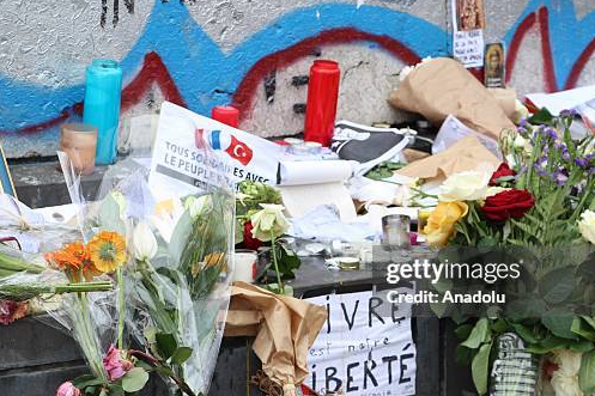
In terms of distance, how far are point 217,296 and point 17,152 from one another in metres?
1.85

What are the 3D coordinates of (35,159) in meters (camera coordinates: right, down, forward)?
(-1.12, -0.16, 5.29)

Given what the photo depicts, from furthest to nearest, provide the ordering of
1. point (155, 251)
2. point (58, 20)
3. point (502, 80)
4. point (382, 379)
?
point (502, 80) → point (58, 20) → point (382, 379) → point (155, 251)

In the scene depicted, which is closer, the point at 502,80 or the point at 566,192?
the point at 566,192

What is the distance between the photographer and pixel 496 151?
5611 mm

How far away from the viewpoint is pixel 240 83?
573cm

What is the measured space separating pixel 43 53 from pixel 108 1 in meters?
0.36

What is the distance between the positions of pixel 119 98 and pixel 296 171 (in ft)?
2.74

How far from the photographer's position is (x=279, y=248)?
415 centimetres

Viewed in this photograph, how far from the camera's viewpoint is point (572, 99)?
261 inches

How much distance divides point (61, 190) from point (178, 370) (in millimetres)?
1700

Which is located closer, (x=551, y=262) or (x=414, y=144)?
(x=551, y=262)

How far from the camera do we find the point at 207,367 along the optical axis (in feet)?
11.9

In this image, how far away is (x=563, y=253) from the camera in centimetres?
409

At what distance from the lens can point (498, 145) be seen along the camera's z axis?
211 inches

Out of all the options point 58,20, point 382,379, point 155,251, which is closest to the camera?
point 155,251

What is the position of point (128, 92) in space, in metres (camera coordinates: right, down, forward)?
(-0.74, -0.46, 5.43)

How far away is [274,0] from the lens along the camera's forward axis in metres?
5.73

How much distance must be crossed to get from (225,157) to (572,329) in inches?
64.3

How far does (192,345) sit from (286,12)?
2566 millimetres

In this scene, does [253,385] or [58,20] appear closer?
[253,385]

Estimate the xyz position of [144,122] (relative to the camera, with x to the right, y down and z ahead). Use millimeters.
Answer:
(-640, -315, 5158)

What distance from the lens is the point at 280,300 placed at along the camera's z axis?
3885 mm
